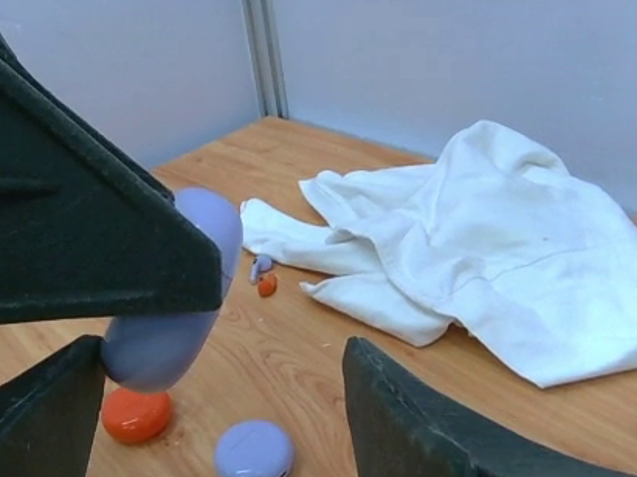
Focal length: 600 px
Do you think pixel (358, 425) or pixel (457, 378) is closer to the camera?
The closer one is pixel (358, 425).

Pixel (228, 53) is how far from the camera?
Its depth is about 85.2 cm.

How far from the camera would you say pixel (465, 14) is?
Looks like 63.6 cm.

